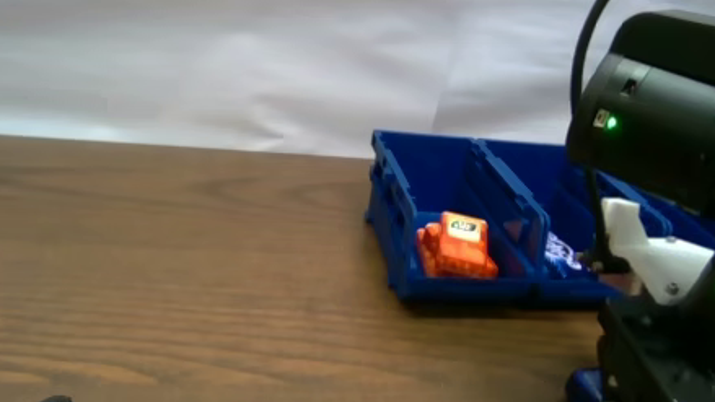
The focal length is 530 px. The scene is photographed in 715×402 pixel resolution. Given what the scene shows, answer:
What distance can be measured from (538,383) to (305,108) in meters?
0.374

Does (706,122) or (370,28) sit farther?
(370,28)

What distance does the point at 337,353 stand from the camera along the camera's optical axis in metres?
0.343

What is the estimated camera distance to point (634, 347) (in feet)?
0.778

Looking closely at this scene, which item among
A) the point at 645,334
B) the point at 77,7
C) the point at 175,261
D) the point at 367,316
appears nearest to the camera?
the point at 645,334

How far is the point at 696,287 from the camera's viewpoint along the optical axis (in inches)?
9.42

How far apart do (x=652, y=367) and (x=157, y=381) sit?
0.847 ft

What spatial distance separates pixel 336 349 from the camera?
348 millimetres

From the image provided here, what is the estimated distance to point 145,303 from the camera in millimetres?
359

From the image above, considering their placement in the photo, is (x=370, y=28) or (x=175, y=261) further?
(x=370, y=28)

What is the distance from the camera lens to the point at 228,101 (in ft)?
1.892

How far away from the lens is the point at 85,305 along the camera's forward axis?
348mm

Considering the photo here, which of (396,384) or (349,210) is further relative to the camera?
(349,210)

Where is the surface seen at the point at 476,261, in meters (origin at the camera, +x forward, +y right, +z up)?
(0.391, 0.086, -0.045)

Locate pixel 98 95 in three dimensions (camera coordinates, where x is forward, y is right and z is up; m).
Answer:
(0.554, -0.277, 0.113)

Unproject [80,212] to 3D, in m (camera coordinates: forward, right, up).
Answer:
(0.450, -0.244, -0.010)

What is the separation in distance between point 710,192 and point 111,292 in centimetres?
35.3

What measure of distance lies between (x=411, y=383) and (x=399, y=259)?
0.316 ft

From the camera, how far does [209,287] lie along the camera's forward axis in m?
0.385

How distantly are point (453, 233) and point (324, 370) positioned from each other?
0.147 meters

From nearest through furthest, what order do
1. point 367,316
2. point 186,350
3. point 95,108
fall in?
point 186,350 → point 367,316 → point 95,108

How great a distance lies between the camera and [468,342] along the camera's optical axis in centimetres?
37.3

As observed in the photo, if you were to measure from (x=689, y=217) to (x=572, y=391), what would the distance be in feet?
0.796
